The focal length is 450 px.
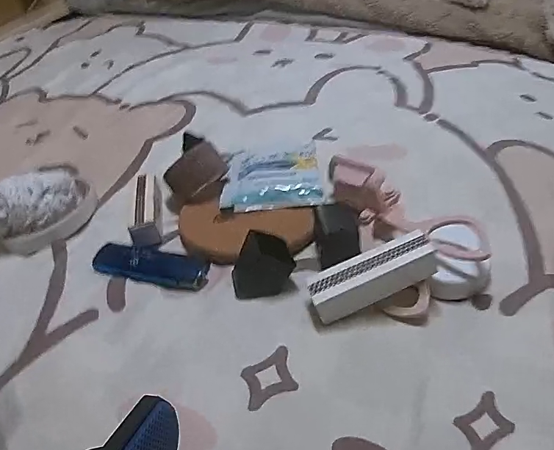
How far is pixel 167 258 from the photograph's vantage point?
265 mm

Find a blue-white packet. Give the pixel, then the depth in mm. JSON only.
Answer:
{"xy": [273, 181], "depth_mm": 303}

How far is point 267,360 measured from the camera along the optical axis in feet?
0.680

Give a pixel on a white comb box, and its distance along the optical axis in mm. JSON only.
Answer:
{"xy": [372, 277], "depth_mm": 212}

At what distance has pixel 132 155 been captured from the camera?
397mm

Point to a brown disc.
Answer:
(237, 233)

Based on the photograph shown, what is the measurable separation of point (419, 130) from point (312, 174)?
134 millimetres

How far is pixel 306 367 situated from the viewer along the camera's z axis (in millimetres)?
202

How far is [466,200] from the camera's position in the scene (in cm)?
30.1

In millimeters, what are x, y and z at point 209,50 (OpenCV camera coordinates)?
(-103, -245, 604)

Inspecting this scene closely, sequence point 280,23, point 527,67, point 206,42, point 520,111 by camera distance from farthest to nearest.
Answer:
1. point 280,23
2. point 206,42
3. point 527,67
4. point 520,111

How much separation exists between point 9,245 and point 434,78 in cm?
45.8

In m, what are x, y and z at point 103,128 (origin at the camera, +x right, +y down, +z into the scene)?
(-0.187, -0.103, 0.450)

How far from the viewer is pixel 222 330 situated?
8.87 inches

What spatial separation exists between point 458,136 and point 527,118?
103 mm

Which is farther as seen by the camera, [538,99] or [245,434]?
[538,99]

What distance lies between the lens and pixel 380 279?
0.212 meters

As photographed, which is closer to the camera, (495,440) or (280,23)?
(495,440)

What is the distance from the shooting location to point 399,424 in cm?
17.4

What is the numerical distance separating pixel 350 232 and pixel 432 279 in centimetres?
5.2
